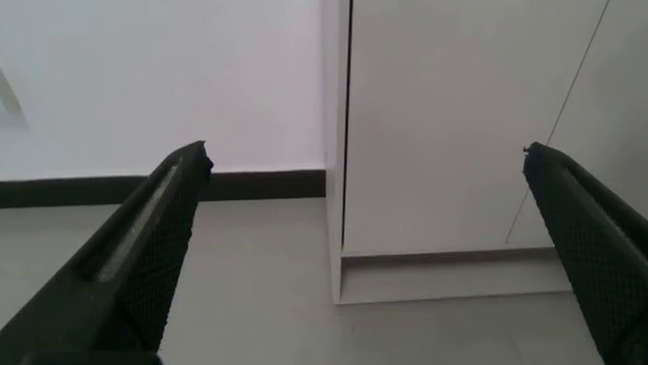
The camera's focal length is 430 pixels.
**What's the length of the vector from the surface at <492, 273> to the surface at <7, 69>?
A. 171 centimeters
B. 96 centimeters**
B

**What's the length of the vector from the surface at <249, 69> to the surface at <413, 259>?
A. 5 centimeters
B. 22 centimeters
C. 47 centimeters
D. 10 centimeters**
C

**What's the length of the vector from the surface at <342, 289> to the surface at <148, 116>?
A. 101 centimeters
B. 49 centimeters
C. 430 centimeters
D. 209 centimeters**
B

**is the surface at <249, 69> further away than 30 centimeters from cam
A. Yes
B. No**
A

**depth from camera for the surface at <7, 69>
A. 74 centimeters
B. 44 centimeters**
A

